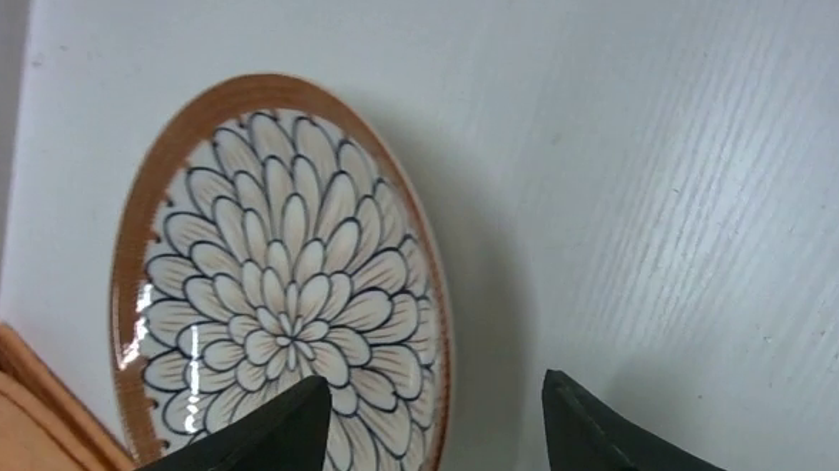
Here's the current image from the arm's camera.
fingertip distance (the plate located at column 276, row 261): 0.128 m
